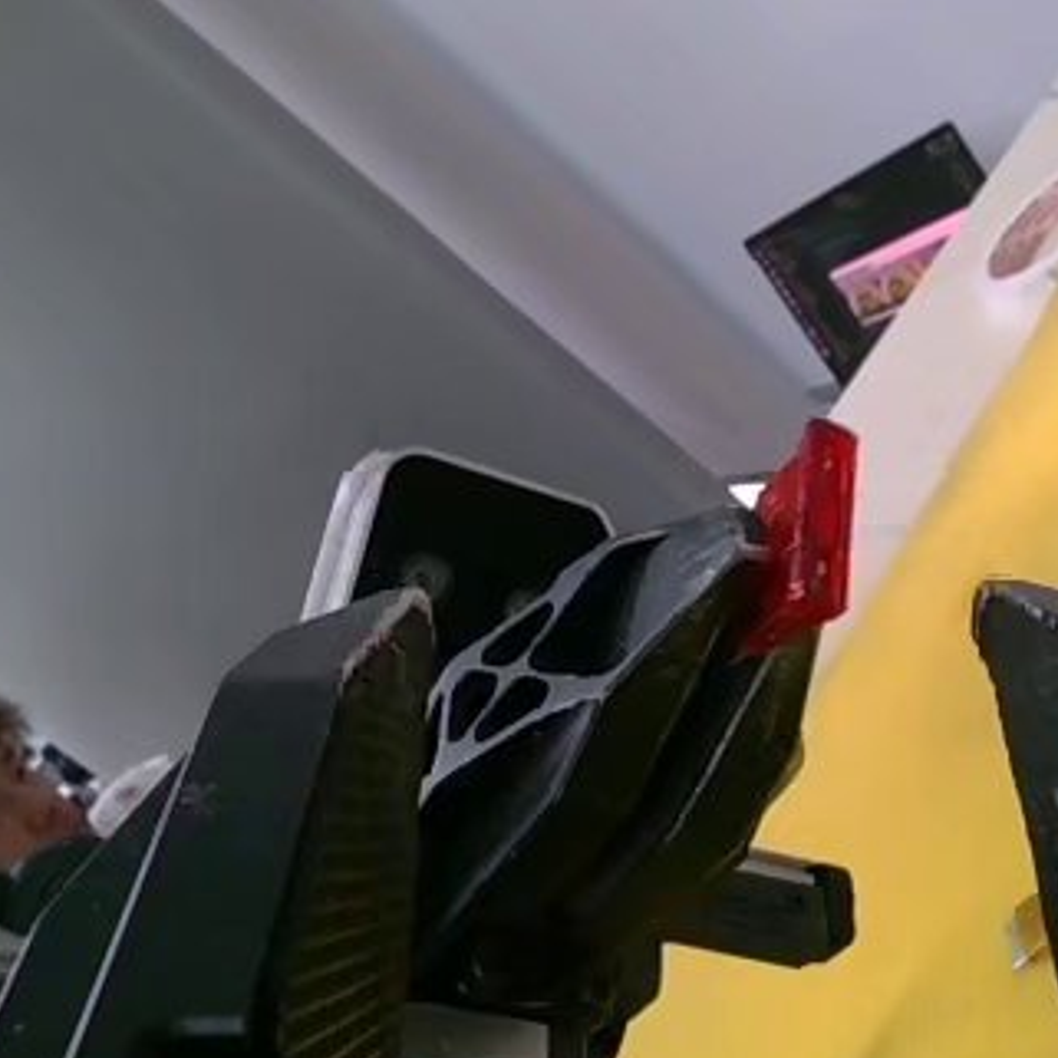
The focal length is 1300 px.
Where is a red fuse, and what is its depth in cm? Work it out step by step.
Pixel: (805, 505)
Endpoints: (793, 638), (815, 418)
Apparent size = √((815 - 793)² + (638 - 418)²) = 221 px
Real size ≈ 1.9 cm
Distance = focal length · real size / apparent size = 1300 · 1.9 / 221 = 11.2 cm
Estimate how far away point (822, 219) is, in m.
1.14
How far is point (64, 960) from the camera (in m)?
0.06
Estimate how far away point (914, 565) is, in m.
0.52
